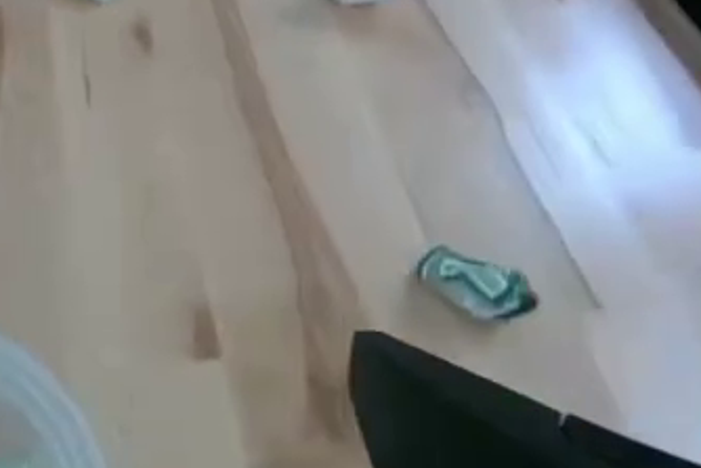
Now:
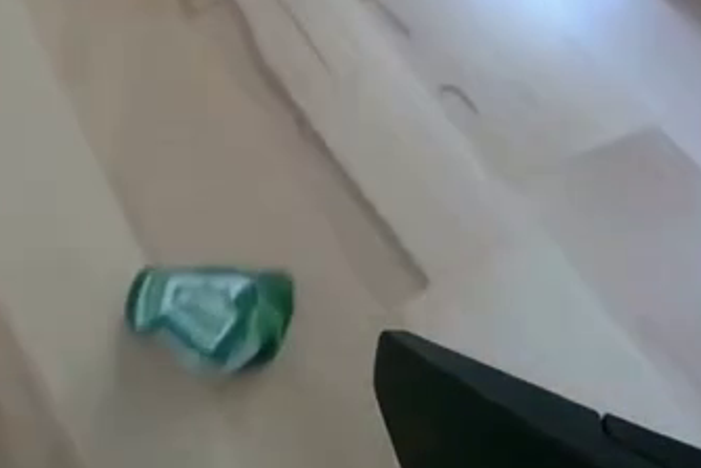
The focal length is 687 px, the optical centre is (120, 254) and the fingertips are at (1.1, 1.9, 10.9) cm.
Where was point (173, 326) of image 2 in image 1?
[467, 278]
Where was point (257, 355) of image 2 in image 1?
[517, 309]
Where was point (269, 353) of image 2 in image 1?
[521, 310]
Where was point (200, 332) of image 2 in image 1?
[484, 286]
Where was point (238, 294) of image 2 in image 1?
[509, 274]
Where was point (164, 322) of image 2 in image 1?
[457, 275]
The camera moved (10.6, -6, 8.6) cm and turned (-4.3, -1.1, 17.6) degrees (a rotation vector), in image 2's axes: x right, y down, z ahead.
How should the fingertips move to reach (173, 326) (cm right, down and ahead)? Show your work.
In image 1: (467, 278)
Lens distortion: small
Without the rotation = (467, 278) rotated by (4.3, 1.1, -17.6) degrees = (469, 117)
Shift in x = 469 - 173 = 296 px
Pixels from centre = 469 - 120 = 349 px
Depth = (focal length · move right - pixels from centre · move ahead) / shift = (687 · 10.6 - 349 · 8.6) / 296 = (7282.2 - 3001.4) / 296 = 4280.8 / 296 = 14.5 cm
Right of the camera = (x - centre x) · depth / focal length = (173 - 120) · 14.5 / 687 = 1.1 cm
Down from the camera = (y - centre y) · depth / focal length = (326 - 254) · 14.5 / 687 = 1.5 cm
Offset = (right, down, depth) - fingertips = (1.1, 1.5, 14.5) - (1.1, 1.9, 10.9) = (0.0, -0.4, 3.6) cm
Between the fingers? no
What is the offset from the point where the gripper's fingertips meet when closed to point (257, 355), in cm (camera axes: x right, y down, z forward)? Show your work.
In image 1: (517, 309)
Lens distortion: small
Without the rotation = (517, 309) rotated by (4.3, 1.1, -17.6) degrees = (526, 132)
Shift in x = 526 - 257 = 269 px
Pixels from centre = 526 - 120 = 406 px
Depth = (focal length · move right - pixels from centre · move ahead) / shift = (687 · 10.6 - 406 · 8.6) / 269 = (7282.2 - 3491.6) / 269 = 3790.6 / 269 = 14.1 cm
Right of the camera = (x - centre x) · depth / focal length = (257 - 120) · 14.1 / 687 = 2.8 cm
Down from the camera = (y - centre y) · depth / focal length = (355 - 254) · 14.1 / 687 = 2.1 cm
Offset = (right, down, depth) - fingertips = (2.8, 2.1, 14.1) - (1.1, 1.9, 10.9) = (1.7, 0.2, 3.2) cm
Between the fingers? no
